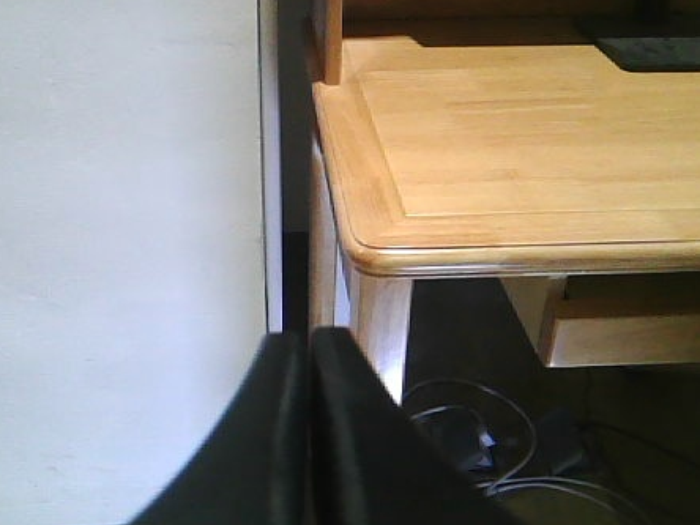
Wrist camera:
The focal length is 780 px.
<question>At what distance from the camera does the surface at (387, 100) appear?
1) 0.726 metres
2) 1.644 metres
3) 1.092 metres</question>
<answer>1) 0.726 metres</answer>
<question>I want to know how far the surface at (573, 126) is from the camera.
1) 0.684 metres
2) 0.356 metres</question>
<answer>1) 0.684 metres</answer>
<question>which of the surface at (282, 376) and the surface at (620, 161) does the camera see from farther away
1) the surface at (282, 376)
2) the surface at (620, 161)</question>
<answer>2) the surface at (620, 161)</answer>
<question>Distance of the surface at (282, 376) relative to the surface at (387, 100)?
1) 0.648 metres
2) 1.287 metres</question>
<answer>1) 0.648 metres</answer>
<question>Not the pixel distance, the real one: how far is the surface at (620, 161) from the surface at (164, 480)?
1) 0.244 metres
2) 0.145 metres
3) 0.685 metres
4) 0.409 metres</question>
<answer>3) 0.685 metres</answer>
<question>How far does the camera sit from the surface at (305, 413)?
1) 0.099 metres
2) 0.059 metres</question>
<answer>1) 0.099 metres</answer>
